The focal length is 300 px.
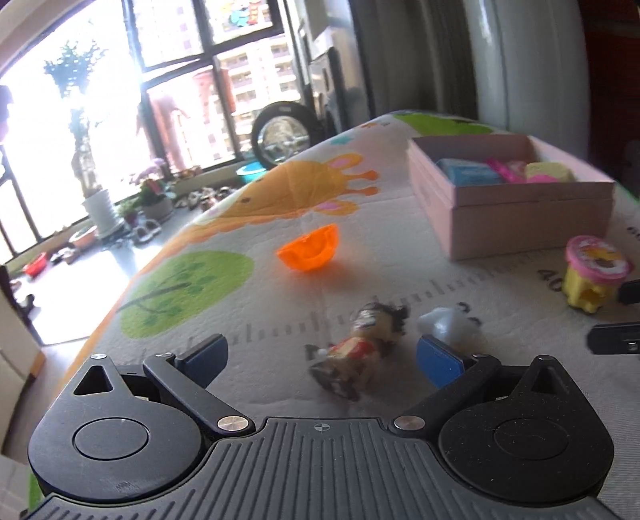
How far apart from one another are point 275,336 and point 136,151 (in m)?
2.746

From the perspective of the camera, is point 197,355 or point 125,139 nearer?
point 197,355

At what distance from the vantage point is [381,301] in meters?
0.222

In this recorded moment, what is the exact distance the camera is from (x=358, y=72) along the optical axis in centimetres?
75.7

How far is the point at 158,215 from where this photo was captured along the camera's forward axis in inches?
82.34

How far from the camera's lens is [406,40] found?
2.056 ft

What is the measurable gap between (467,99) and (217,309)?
807 millimetres

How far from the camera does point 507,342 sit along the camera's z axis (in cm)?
16.3

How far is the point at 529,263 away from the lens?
21.6 centimetres

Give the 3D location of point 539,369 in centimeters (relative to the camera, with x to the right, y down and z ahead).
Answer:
(7.2, 3.5, 7.4)

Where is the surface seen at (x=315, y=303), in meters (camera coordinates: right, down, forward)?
(-0.004, 0.032, 0.234)

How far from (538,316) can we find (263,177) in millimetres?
434

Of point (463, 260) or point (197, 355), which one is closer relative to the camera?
point (197, 355)

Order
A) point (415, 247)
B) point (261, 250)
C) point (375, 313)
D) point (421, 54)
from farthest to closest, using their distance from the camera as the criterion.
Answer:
point (421, 54) → point (261, 250) → point (415, 247) → point (375, 313)

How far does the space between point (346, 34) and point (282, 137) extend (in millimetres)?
1012

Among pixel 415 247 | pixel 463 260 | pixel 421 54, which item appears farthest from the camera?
pixel 421 54

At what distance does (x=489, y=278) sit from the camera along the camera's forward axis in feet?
0.705

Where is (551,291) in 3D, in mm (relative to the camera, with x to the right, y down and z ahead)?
(184, 22, 185)

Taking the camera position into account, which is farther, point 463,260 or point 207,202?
point 207,202

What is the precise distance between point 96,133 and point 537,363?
2.987 meters

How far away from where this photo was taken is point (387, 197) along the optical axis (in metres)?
0.373

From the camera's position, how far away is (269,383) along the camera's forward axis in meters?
0.173

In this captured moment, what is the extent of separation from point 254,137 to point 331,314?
5.622 ft
